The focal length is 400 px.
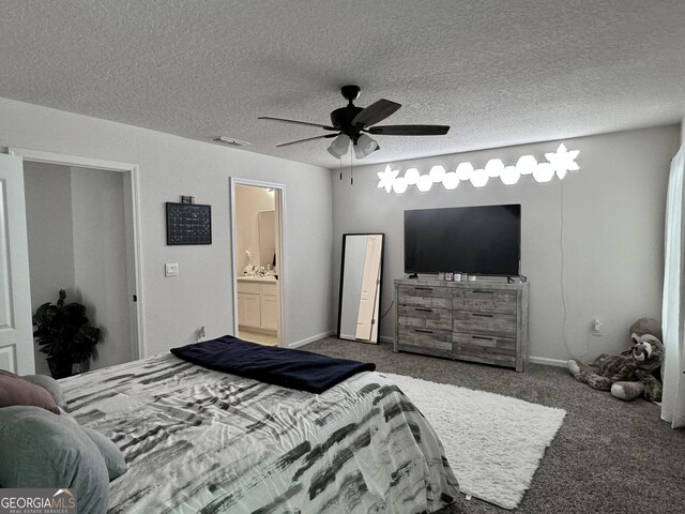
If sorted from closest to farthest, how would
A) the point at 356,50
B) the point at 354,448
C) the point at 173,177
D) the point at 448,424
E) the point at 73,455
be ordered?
the point at 73,455
the point at 354,448
the point at 356,50
the point at 448,424
the point at 173,177

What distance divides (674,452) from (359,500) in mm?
2300

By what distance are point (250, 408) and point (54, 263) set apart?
11.9ft

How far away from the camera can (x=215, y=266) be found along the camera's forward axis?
4.42m

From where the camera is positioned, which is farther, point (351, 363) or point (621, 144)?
point (621, 144)

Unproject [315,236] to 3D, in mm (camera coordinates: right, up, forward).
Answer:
(-394, 301, 5805)

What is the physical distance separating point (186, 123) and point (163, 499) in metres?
3.12

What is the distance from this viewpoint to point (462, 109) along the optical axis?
3.28m

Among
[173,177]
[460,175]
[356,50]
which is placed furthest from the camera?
[460,175]

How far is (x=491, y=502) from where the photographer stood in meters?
2.19

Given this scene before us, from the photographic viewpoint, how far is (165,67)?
7.89 ft

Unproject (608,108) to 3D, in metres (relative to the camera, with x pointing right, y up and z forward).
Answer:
(2.18, 1.22, 3.29)

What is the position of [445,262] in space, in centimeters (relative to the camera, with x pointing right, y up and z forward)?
(129, -7, 500)

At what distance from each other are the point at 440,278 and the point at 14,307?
407cm

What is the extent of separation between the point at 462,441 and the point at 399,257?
3035 mm

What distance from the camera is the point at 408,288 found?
5.00 metres

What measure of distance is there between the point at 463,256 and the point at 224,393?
3584mm

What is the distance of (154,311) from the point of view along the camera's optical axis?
3.83 metres

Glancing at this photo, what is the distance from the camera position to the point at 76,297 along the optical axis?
14.2 feet

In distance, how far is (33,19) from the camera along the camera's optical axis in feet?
6.06

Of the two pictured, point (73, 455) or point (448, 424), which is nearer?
point (73, 455)

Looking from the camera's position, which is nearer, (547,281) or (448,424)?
(448,424)

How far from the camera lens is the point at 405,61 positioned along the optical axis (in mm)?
2375
